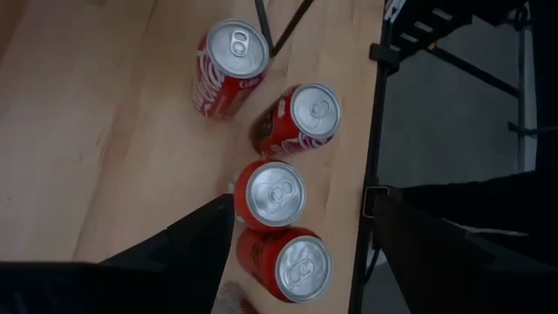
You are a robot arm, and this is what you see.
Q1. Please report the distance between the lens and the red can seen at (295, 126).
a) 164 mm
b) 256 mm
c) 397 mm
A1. b)

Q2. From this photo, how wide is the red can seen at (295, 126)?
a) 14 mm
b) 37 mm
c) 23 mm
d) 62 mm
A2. d)

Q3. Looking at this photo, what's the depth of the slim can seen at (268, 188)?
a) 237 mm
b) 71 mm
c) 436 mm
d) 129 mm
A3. a)

